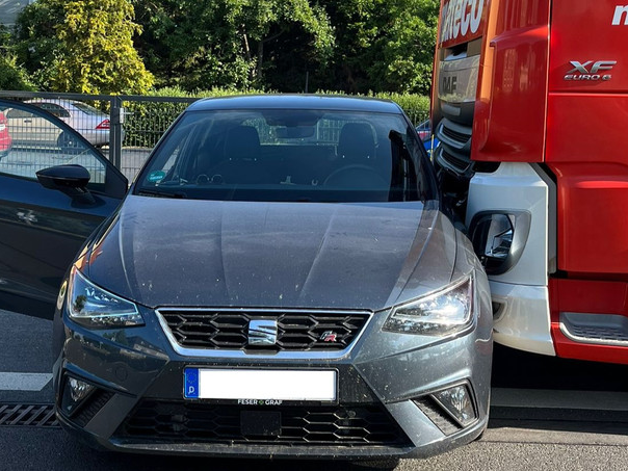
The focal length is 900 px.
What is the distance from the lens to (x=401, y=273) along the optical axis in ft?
11.1

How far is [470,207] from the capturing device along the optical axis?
424 cm

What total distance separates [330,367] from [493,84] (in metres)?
1.62

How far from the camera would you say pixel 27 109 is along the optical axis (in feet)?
16.6

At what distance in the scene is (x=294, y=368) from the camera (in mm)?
3108

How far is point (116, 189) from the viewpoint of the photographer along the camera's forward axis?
4.84m

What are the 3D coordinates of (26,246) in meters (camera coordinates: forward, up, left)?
(4.73, -0.06, 1.50)

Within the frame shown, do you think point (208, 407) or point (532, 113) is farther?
point (532, 113)

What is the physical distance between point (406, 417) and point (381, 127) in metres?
2.12

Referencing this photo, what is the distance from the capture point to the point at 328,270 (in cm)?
338

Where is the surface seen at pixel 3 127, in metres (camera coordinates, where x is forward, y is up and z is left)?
(5.66, 0.68, 1.94)

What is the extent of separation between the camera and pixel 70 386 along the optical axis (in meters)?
3.37

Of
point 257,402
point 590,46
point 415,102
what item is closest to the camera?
point 257,402

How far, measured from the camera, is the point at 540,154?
3.90 m

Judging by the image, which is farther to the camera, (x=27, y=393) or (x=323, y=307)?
(x=27, y=393)

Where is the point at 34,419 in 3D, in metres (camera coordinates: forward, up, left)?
(4.25, -0.87, 1.31)

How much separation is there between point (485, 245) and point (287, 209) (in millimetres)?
914

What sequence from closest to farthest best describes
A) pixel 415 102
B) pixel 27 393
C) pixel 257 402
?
pixel 257 402 → pixel 27 393 → pixel 415 102

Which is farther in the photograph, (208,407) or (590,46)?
(590,46)

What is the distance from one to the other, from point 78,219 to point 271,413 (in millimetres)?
1981

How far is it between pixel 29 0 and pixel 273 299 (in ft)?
112

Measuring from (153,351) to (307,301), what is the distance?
1.86 ft

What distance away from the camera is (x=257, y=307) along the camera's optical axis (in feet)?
10.4
